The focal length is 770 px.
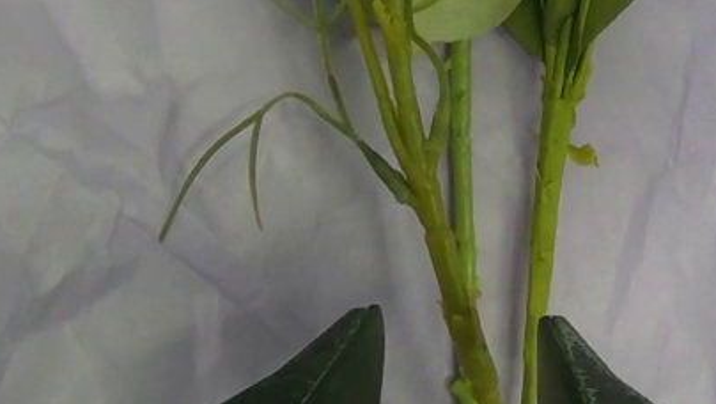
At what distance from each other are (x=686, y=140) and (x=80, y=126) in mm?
157

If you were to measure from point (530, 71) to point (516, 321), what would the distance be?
0.214ft

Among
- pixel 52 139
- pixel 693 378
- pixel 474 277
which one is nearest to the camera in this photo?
pixel 52 139

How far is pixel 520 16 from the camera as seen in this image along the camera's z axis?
0.603 feet

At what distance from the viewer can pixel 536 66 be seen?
0.194 m

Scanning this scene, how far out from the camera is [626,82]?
8.03 inches

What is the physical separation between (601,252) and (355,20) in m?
0.096

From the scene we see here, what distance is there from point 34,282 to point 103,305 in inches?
0.53

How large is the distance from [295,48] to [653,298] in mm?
122

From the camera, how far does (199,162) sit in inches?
6.69

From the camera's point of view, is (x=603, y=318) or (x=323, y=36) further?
(x=603, y=318)

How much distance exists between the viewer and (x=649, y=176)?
0.682 feet

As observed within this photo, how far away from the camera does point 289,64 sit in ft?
0.579

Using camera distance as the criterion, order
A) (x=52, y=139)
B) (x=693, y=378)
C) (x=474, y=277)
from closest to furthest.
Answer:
(x=52, y=139)
(x=474, y=277)
(x=693, y=378)

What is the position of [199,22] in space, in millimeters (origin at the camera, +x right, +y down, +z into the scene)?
(-33, -38, 170)

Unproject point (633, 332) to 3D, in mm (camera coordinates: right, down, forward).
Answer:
(79, 37, 209)

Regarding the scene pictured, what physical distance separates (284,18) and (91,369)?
85mm

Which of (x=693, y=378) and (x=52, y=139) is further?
(x=693, y=378)

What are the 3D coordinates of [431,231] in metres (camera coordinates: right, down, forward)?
(0.016, 0.006, 0.165)

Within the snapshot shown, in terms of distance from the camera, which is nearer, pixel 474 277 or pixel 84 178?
pixel 84 178

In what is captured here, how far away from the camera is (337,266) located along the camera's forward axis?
0.182 metres

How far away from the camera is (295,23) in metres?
0.176

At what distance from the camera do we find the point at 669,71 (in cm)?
20.8
